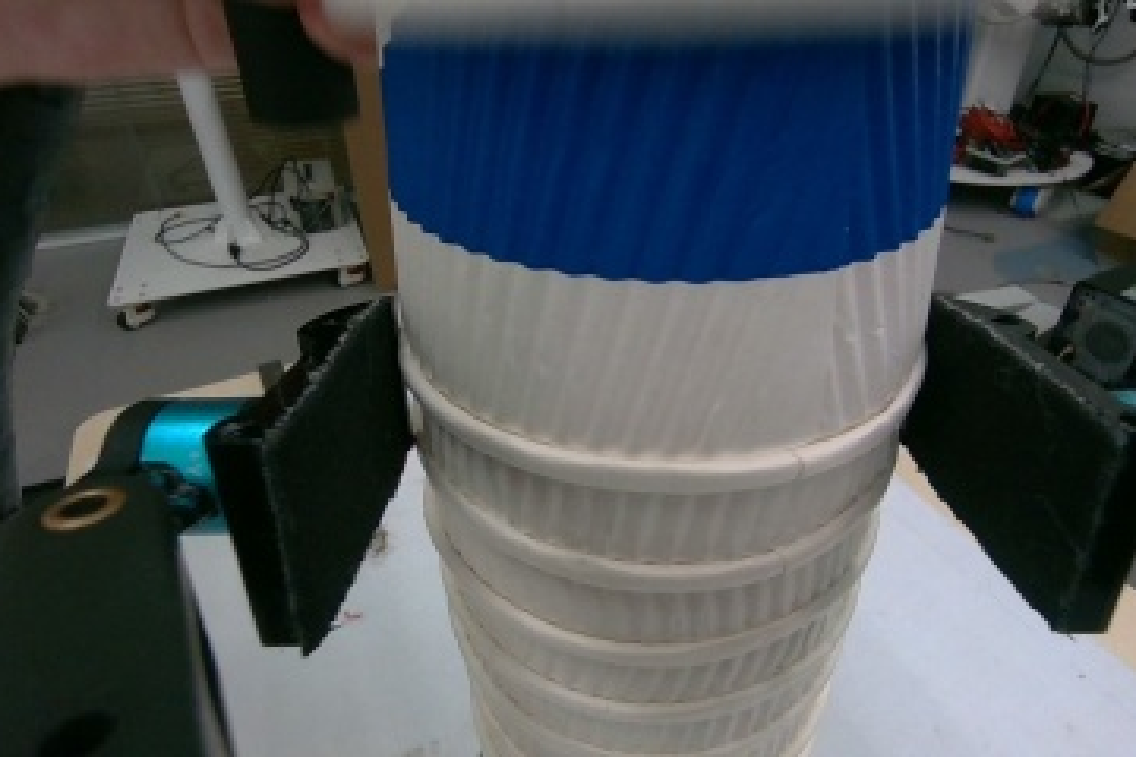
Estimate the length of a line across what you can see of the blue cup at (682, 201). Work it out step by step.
Actual span ≈ 4.0 cm
Edges: (674, 41), (695, 453)
Span in the image = √((695 - 674)² + (453 - 41)²) = 413 px
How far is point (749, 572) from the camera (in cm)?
8.3
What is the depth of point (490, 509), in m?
0.088
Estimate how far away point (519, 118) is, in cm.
6.2
